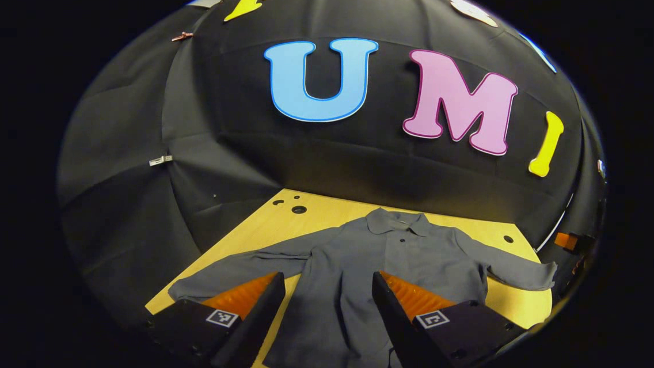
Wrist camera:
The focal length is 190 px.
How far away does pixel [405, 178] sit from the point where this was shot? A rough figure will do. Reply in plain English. Approximately 0.54 meters.
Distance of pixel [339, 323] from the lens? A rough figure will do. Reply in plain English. That's 0.23 meters.
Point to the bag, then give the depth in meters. The camera can't see the bag from here.
